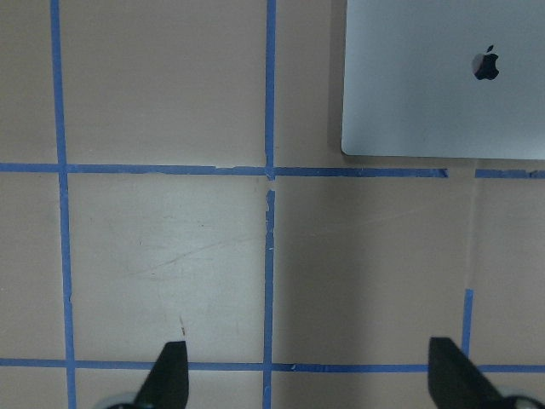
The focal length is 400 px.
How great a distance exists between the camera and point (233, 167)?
457 millimetres

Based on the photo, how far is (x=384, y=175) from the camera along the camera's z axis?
45.9cm

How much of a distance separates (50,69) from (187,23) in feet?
0.525

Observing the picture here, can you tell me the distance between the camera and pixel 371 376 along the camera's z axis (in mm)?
498

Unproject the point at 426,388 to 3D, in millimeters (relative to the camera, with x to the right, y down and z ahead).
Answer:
(185, 233, 501)

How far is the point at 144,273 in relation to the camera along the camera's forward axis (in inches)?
18.73

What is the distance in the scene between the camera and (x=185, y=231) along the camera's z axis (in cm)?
46.8

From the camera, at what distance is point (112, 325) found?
0.484 m

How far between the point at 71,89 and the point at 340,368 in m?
0.455

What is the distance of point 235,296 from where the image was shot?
0.480m

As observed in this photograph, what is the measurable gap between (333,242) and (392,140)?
0.135m

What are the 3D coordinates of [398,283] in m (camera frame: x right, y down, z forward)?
(0.143, 0.096, 0.479)

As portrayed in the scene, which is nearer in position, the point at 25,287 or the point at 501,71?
the point at 501,71

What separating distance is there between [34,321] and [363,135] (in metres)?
0.453

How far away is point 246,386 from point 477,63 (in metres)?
0.464

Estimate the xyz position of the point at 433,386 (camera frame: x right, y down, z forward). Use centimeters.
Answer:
(5.0, 5.9, 12.9)

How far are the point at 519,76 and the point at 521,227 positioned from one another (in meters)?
0.172

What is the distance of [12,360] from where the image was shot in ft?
1.608

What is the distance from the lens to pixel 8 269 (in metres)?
0.475

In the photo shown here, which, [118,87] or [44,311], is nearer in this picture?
[118,87]
